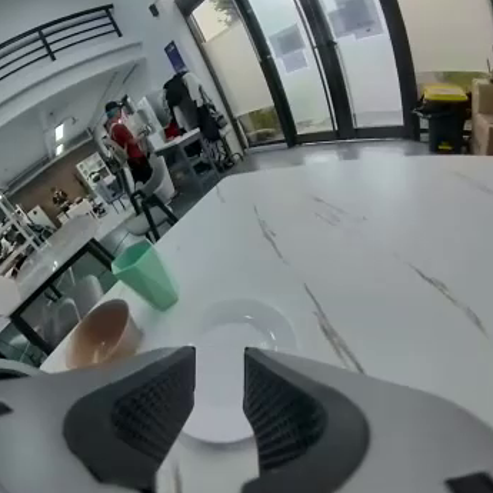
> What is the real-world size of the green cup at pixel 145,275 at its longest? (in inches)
4.1 inches
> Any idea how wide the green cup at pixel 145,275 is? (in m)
0.054 metres
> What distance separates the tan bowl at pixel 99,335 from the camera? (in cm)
29.3 centimetres
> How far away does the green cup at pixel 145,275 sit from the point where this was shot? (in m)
0.271 metres
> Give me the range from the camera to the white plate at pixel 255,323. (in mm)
234 millimetres
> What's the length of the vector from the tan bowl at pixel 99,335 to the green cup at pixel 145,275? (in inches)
5.4 inches
